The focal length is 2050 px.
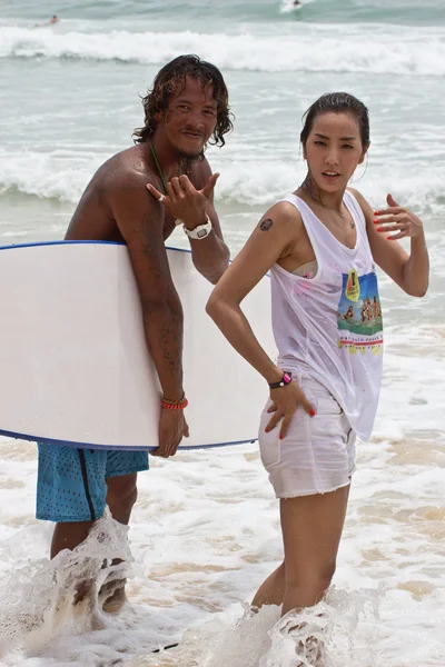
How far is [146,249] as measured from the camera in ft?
18.4

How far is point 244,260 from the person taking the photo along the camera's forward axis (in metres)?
4.98

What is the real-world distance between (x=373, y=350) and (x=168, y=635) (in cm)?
152

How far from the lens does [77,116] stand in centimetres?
2858

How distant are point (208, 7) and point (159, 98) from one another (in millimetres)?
39563

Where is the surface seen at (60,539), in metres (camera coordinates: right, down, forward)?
(-0.48, 0.61, 6.05)

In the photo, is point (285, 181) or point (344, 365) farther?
point (285, 181)

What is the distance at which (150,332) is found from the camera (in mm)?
5789

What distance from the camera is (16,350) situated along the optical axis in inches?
223

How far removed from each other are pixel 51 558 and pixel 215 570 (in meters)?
1.21

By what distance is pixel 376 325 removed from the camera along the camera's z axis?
5.22 m

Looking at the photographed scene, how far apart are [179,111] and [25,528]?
232 cm

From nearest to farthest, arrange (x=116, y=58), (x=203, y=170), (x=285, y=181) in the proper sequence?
(x=203, y=170) < (x=285, y=181) < (x=116, y=58)

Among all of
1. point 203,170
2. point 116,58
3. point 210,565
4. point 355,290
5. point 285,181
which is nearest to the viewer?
point 355,290

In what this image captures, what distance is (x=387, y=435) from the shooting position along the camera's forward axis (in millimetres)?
9516

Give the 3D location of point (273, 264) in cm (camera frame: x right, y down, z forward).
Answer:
(12, -17, 502)

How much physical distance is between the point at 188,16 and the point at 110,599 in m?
38.2

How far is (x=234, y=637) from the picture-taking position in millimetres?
5738

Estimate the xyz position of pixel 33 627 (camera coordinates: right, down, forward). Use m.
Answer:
(-0.56, 0.87, 6.09)

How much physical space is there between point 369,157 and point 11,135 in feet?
16.1

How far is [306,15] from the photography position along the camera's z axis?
43.1 metres

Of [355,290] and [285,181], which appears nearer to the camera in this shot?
[355,290]

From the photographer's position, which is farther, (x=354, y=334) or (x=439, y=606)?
(x=439, y=606)
